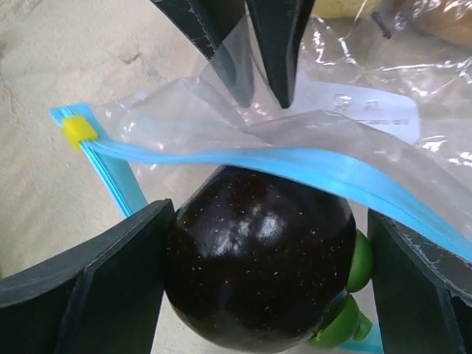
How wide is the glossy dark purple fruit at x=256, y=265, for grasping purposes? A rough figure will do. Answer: About 5 centimeters across.
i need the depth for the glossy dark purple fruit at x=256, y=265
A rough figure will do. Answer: Roughly 11 centimeters from the viewpoint.
